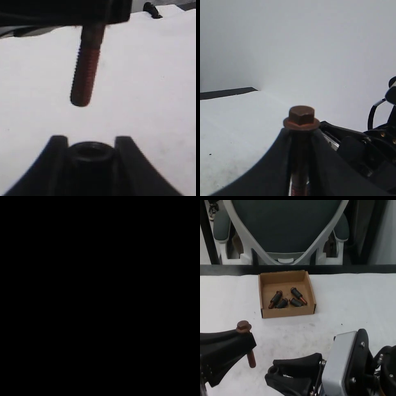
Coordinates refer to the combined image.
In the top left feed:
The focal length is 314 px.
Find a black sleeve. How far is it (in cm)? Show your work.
Pixel: (90, 184)
Opposite edges: (68, 190), (114, 192)
Size in pixels = sqrt((114 - 68)^2 + (192 - 190)^2) = 46 px
Physical size: about 1.6 cm
Depth = focal length * physical size / size in pixels = 314 * 1.6 / 46 = 10.9 cm
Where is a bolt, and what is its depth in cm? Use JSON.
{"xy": [86, 70], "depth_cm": 13.1}
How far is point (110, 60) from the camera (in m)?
0.570
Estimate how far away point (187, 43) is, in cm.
61.3
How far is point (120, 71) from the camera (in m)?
0.538
